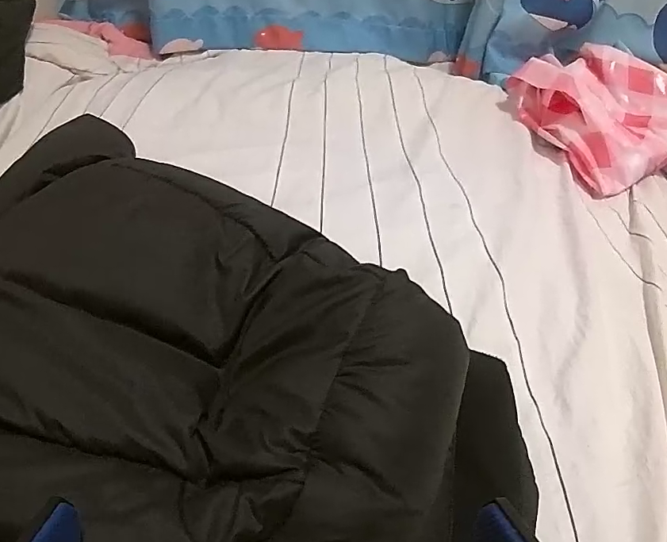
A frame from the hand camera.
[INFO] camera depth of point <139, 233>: 19 centimeters
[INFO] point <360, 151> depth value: 66 centimeters
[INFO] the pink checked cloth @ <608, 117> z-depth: 69 centimeters
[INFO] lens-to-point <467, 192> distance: 58 centimeters
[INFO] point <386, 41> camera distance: 98 centimeters
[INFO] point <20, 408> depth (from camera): 13 centimeters
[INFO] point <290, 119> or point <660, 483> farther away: point <290, 119>
